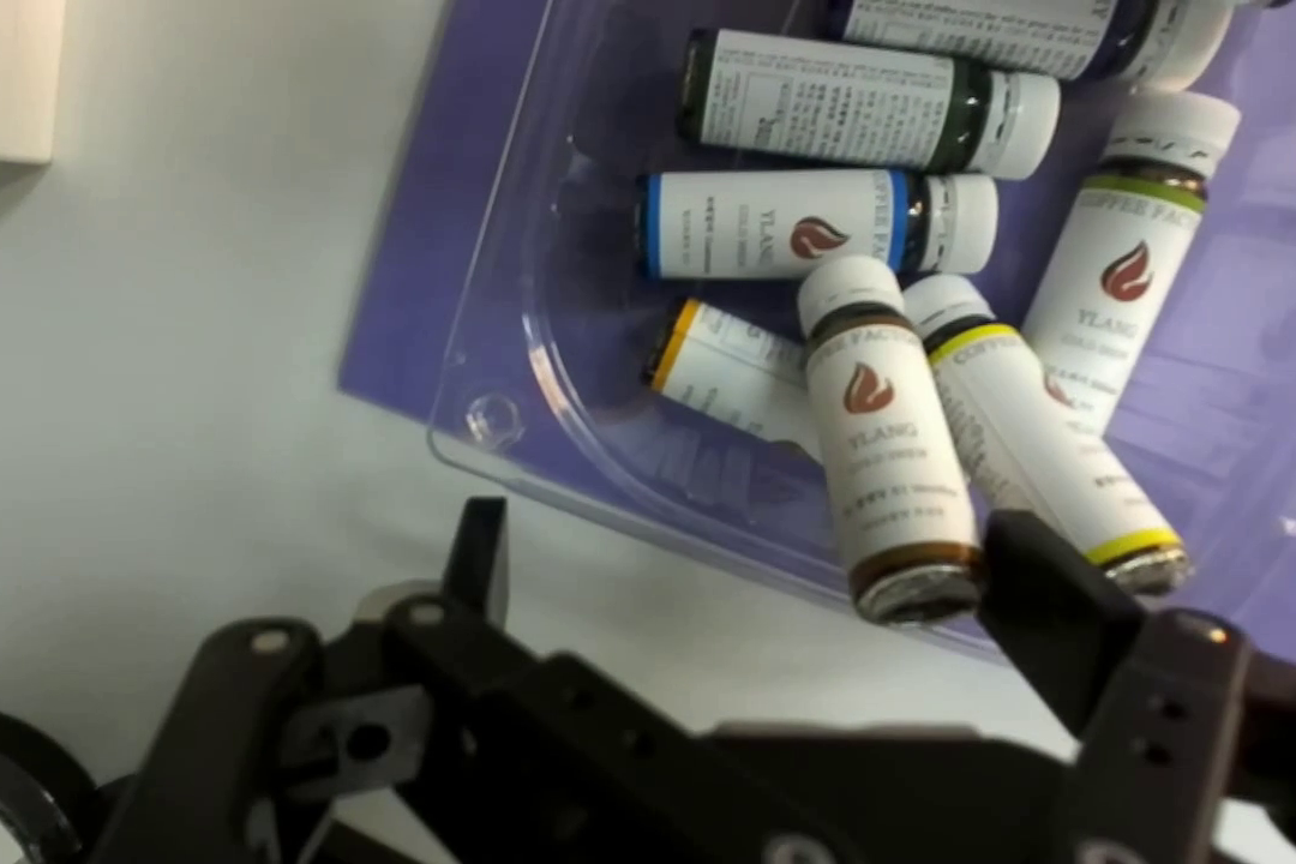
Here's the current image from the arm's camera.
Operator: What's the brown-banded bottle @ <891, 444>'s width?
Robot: I'd say 2.4 cm.
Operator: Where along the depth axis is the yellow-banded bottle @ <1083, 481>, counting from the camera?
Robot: Looks like 16.1 cm.
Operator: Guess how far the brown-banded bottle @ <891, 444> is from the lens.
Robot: About 16.4 cm.
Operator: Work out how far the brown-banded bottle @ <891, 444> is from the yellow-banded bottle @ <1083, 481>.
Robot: Around 3.5 cm, point to point.
